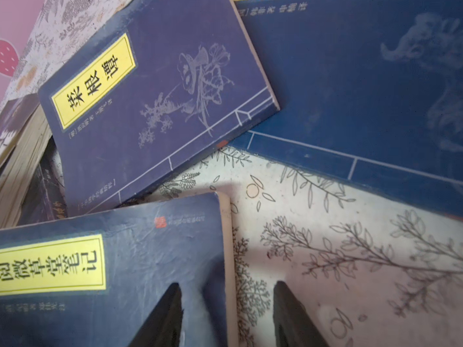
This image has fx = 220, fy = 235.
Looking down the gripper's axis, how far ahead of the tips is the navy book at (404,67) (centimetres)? 3.3 cm
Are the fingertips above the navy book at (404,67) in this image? no
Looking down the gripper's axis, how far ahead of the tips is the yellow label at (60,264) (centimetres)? 3.4 cm
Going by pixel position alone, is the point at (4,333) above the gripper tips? no
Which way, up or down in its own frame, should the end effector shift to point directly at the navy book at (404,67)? up
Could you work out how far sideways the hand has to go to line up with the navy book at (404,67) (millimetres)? 72 mm to the right
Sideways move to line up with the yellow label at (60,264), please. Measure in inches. 3.9 in to the left
